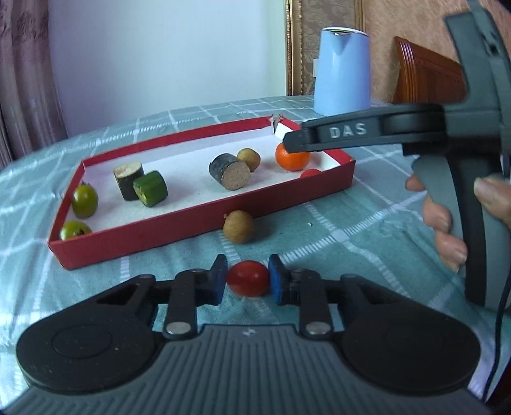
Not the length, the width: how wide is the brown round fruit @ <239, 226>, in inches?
Probably around 1.0in.

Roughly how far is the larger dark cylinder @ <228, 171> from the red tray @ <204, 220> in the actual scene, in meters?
Just about 0.069m.

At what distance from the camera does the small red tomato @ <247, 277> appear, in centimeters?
13.4cm or so.

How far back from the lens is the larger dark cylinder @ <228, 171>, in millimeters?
Somewhere near 243mm.

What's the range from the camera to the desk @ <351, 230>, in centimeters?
Looks like 20.1cm.

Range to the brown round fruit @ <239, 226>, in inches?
7.3in or so.

